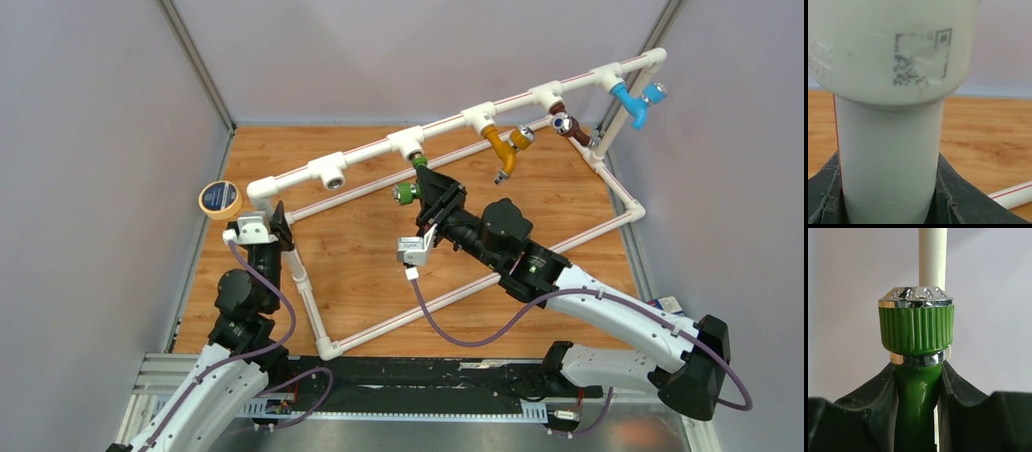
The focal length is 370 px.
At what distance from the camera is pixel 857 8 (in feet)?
0.194

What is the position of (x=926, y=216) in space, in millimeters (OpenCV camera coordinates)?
(1, 29, 101)

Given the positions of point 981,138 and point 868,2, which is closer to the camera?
point 868,2

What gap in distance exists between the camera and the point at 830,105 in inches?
25.84

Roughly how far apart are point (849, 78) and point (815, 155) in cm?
51.3

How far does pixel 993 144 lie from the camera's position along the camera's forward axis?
1.944 ft

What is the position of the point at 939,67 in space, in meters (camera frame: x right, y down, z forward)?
(0.003, -0.008, 0.067)

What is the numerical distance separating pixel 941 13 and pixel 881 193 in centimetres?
4.7

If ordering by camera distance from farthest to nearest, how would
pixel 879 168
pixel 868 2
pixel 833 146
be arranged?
pixel 833 146
pixel 879 168
pixel 868 2

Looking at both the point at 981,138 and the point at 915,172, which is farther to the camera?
the point at 981,138

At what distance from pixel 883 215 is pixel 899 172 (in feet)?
0.051

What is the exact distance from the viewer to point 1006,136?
610mm

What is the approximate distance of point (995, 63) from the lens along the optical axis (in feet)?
2.270

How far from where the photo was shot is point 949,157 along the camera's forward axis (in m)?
0.565

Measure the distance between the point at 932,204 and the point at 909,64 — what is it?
5.2 centimetres

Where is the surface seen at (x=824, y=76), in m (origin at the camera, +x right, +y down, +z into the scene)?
(-0.018, -0.007, 0.070)

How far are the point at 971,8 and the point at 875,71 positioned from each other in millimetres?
21

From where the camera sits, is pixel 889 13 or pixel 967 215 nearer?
pixel 889 13

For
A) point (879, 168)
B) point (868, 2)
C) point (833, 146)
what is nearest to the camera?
point (868, 2)

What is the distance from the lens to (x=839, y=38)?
2.48 inches

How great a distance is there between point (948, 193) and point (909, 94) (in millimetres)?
41

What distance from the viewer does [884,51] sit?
2.44 inches

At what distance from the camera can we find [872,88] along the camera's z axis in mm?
66
